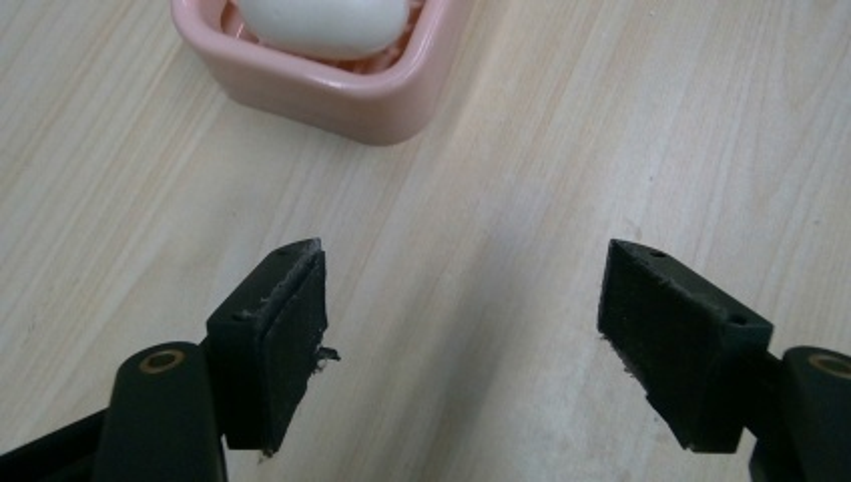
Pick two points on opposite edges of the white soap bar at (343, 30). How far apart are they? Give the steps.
Physical span ≈ 4.4 cm
Edges: (251, 30), (402, 30)
Span in pixels = 402 - 251 = 151 px
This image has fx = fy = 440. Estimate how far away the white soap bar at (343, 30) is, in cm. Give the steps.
Distance from the camera = focal length · physical span / span in pixels = 440 · 4.4 / 151 = 12.8 cm
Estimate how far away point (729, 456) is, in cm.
12.9
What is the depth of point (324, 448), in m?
0.142
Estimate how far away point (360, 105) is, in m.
0.132
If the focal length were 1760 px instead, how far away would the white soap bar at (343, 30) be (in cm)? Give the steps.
Distance from the camera = focal length · physical span / span in pixels = 1760 · 4.4 / 151 = 51.3 cm
